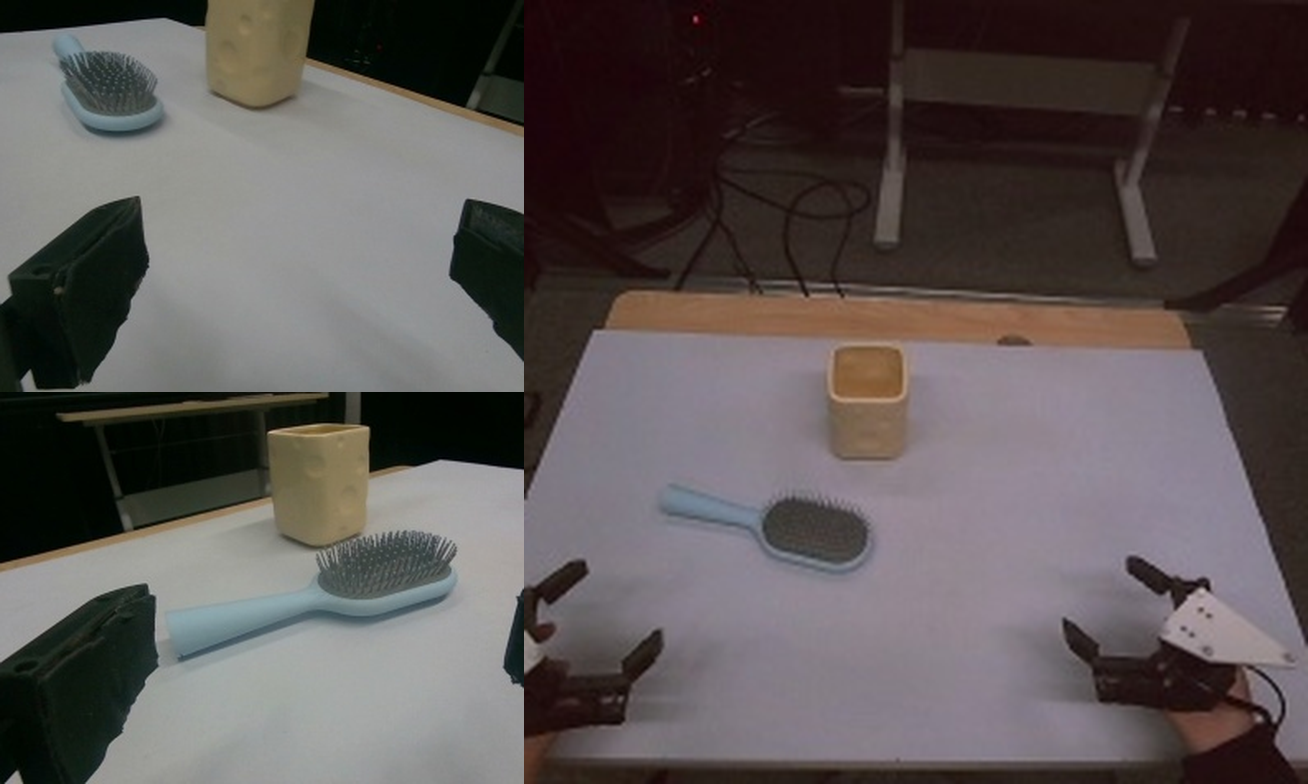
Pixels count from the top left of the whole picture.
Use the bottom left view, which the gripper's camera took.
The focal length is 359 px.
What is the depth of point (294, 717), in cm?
18.7
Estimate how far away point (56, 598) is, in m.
0.315
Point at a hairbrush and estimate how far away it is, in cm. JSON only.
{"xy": [335, 595], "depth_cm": 25.3}
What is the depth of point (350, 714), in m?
0.187
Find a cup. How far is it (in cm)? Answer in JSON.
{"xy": [318, 470], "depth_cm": 32.8}
